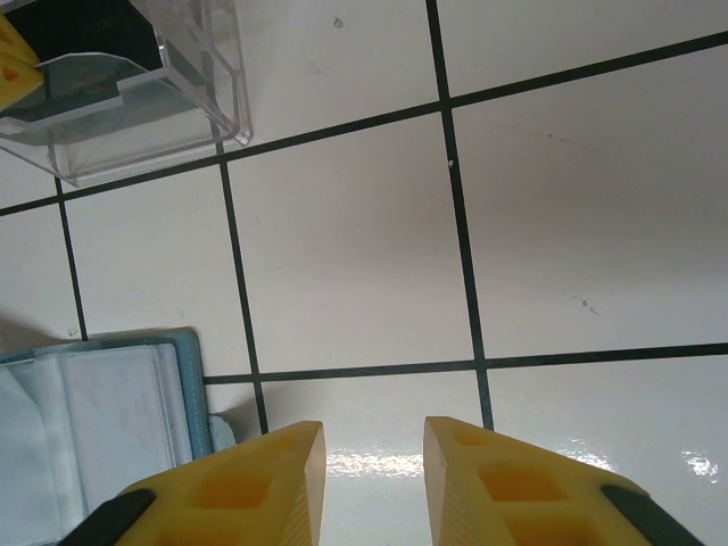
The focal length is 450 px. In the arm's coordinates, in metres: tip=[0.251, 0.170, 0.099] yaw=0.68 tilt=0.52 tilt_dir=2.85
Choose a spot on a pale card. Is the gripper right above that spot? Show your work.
Pale card: at (114, 421)
Going straight down, the gripper lands at: (442, 355)
Gap right in the image ~ -0.161 m
Gap up in the image ~ -0.038 m
Image right, in the arm's axes = (cos(yaw), sin(yaw)) = (cos(0.68), sin(0.68)) = (0.778, 0.629)
Image up, in the arm's axes = (-sin(yaw), cos(yaw)) = (-0.629, 0.778)
Move = gap right * image right + gap up * image up = -0.161 * (0.778, 0.629) + (-0.038) * (-0.629, 0.778) = (-0.101, -0.131) m
Goal = tip + move = (0.251, 0.170) + (-0.101, -0.131) = (0.150, 0.039) m
Length of the move = sqrt((-0.101)**2 + (-0.131)**2) = 0.165 m
Lined up (within 0.02 m)? 0.165 >= 0.02, so no
